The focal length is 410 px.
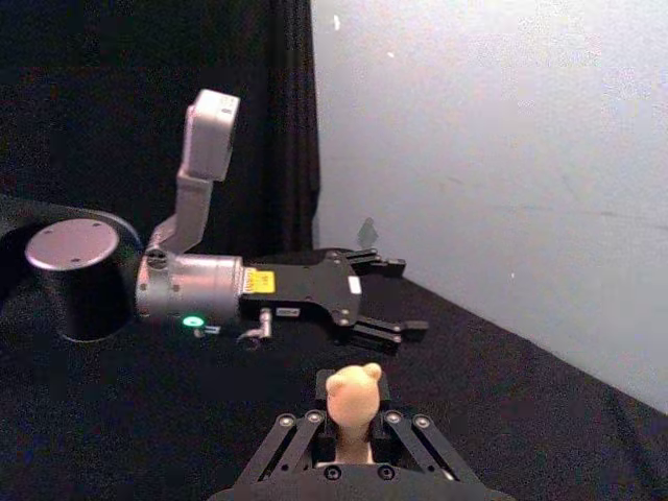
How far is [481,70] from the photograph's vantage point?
0.531m

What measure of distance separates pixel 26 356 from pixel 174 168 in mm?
536

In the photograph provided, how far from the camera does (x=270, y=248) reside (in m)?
1.039

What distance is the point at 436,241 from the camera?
2.139 feet

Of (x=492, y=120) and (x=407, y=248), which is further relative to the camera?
(x=407, y=248)

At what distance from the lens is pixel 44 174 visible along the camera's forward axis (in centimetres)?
82.0

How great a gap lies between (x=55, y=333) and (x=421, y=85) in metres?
0.620

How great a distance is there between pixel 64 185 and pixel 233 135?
774 millimetres

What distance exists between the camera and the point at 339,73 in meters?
0.826

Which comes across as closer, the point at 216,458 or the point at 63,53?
the point at 216,458

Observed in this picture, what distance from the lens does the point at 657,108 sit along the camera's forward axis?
373 millimetres

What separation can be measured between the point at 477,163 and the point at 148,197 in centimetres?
69.6

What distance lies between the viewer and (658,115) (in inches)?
14.69

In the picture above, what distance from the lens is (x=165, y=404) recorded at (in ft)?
1.319

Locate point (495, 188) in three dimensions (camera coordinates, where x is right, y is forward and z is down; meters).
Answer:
(0.216, 0.541, -0.083)

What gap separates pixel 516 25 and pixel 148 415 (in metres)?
0.582

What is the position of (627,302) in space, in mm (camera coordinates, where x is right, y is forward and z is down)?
(305, 418, 53)

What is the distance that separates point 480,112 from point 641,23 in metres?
0.191

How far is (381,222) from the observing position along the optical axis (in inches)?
30.55

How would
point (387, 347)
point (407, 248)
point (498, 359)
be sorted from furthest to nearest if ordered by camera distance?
point (407, 248), point (498, 359), point (387, 347)

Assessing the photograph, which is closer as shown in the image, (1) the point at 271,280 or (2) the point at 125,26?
(1) the point at 271,280

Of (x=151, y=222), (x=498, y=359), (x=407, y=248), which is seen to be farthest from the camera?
(x=151, y=222)

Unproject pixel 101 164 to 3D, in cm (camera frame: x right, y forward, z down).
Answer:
(-48.0, 85.4, -18.1)
